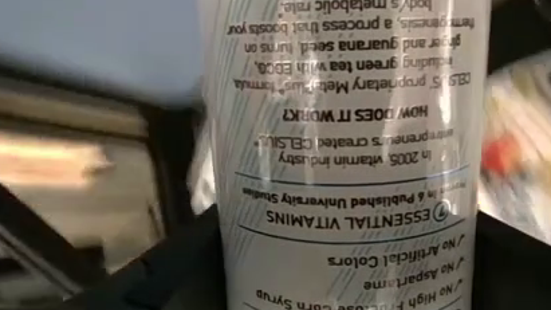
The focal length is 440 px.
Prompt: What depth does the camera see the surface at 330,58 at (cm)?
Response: around 6.6 cm

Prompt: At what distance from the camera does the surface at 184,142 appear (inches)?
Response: around 16.8 in

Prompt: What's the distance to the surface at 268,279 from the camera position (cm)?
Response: around 7.6 cm

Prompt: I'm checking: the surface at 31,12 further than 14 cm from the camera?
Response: yes

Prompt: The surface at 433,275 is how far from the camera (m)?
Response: around 0.074 m

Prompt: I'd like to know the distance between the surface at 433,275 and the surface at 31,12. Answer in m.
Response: around 0.302 m

